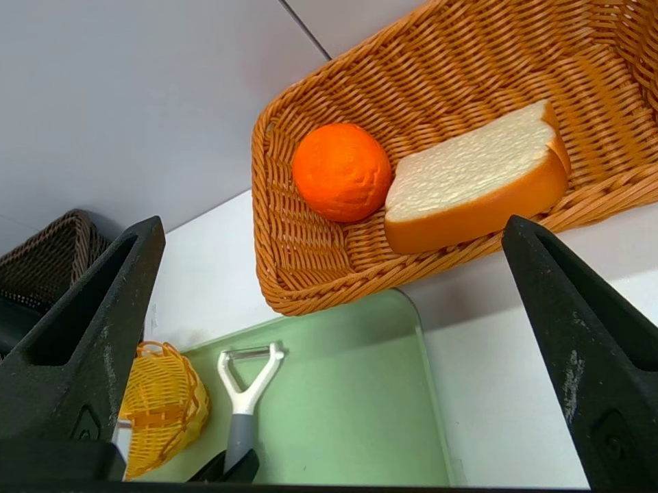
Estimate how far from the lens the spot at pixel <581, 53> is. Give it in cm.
33.3 cm
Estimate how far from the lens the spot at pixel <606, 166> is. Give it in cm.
29.9 cm
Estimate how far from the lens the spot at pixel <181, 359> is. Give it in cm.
38.6 cm
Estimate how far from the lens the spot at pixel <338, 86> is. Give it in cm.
36.7 cm
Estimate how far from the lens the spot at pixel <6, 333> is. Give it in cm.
56.4 cm
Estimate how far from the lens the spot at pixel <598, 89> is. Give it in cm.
31.9 cm
